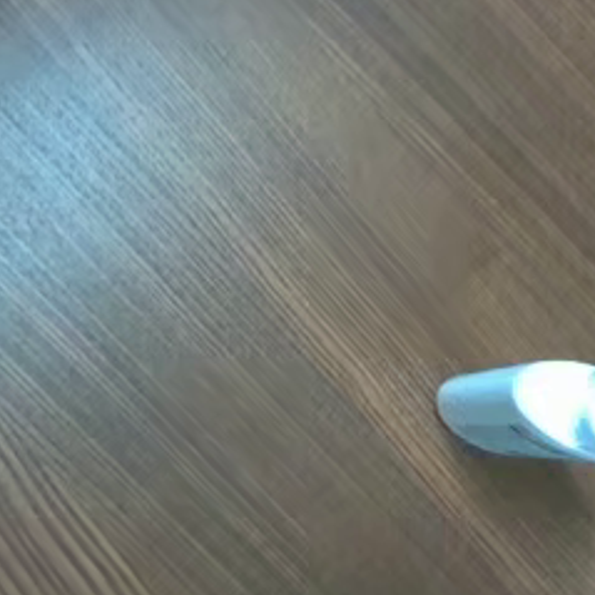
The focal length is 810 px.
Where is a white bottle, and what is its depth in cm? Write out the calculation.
Pixel: (553, 407)
Endpoints: (578, 458), (581, 363)
Size in the image = √((581 − 578)² + (458 − 363)²) = 95 px
True size ≈ 3.3 cm
Depth = focal length × true size ÷ size in the image = 810 × 3.3 ÷ 95 = 28.1 cm
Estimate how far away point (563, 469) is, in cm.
38.5
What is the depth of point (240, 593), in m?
0.35
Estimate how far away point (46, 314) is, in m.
0.35
